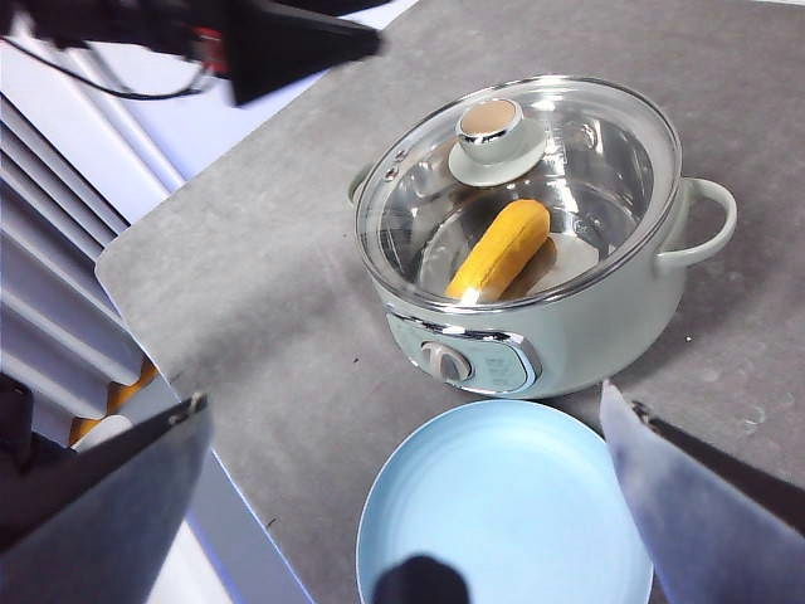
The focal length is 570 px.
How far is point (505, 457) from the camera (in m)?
0.429
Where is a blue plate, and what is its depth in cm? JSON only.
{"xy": [501, 491], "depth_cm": 41.5}
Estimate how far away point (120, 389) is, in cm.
164.0
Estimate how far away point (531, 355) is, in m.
0.380
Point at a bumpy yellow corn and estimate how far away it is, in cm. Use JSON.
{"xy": [518, 232], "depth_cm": 46.1}
